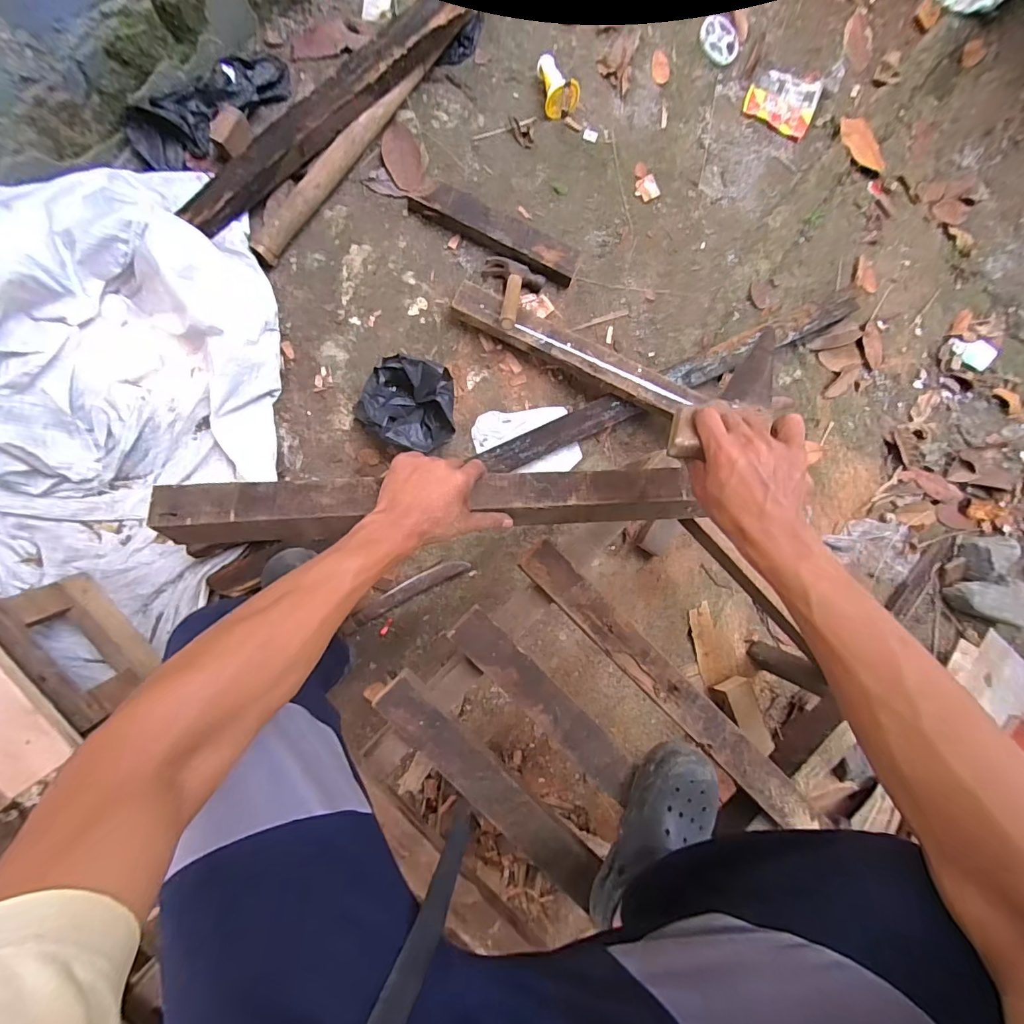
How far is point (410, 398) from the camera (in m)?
0.848
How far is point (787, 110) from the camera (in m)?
1.039
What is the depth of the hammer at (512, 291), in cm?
90.3
